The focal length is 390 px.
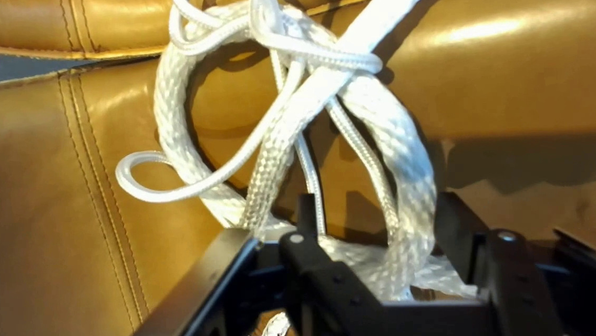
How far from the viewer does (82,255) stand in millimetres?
256

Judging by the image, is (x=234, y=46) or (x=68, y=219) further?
(x=68, y=219)

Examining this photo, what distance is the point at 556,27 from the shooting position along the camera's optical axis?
15.9 centimetres

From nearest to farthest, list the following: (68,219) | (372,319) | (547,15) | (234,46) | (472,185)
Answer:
(372,319)
(547,15)
(472,185)
(234,46)
(68,219)

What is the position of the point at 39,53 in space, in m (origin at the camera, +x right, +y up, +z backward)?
(-0.148, 0.066, -0.229)

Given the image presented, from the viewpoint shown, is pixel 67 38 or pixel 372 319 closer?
pixel 372 319

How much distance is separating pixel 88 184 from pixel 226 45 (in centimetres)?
12.7

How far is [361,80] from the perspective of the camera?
0.168 meters

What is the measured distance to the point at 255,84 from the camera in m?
0.219

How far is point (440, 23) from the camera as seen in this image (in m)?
0.178

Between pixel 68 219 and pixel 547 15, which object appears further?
pixel 68 219

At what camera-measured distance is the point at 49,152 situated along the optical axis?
0.777ft

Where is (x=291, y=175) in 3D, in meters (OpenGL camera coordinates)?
(-0.003, -0.004, -0.220)

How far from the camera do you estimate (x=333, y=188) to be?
216 millimetres

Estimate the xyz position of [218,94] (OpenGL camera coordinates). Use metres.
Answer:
(-0.046, 0.043, -0.229)

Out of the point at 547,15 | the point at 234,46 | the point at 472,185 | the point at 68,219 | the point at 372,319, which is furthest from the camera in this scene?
the point at 68,219

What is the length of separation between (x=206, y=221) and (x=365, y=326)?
0.195 meters

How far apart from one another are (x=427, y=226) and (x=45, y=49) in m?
0.233

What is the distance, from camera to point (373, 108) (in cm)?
16.7

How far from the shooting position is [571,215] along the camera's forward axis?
174mm

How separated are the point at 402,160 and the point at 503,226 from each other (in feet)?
0.219

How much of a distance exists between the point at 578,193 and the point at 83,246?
0.929 feet

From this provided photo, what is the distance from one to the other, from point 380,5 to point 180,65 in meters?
0.114
